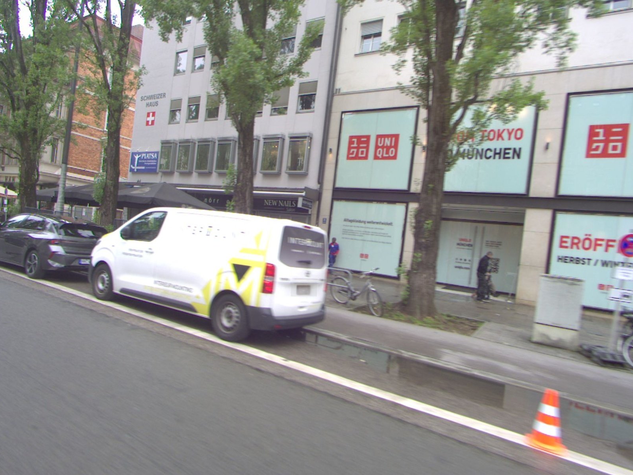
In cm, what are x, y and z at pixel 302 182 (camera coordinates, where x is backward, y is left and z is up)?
(-2006, 74, 269)

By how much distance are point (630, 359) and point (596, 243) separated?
25.9 feet

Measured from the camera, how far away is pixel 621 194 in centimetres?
1340

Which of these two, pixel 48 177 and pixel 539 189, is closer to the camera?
pixel 539 189

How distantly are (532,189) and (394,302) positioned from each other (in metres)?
7.57

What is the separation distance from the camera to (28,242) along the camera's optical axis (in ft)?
28.3

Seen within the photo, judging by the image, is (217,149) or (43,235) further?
(217,149)

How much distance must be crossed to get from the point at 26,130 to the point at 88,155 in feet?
53.4

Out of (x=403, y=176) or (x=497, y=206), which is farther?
(x=403, y=176)

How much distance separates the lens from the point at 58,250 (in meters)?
8.46

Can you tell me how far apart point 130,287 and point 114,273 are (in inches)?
20.4

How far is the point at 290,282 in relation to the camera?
5.71 metres

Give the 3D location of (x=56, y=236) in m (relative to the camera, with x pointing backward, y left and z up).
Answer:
(-8.54, 5.74, 0.01)

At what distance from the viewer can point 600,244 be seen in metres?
13.6

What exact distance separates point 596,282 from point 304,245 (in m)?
12.4

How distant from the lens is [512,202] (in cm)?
1512

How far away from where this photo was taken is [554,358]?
702cm

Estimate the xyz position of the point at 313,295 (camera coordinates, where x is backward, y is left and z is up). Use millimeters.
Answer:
(-6361, 57, -922)

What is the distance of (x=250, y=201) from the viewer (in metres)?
12.7

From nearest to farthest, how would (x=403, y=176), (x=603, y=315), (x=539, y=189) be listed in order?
(x=603, y=315), (x=539, y=189), (x=403, y=176)

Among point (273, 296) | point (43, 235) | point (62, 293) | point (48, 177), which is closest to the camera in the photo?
point (273, 296)

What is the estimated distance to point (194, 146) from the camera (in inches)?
955

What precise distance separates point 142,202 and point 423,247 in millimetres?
12253
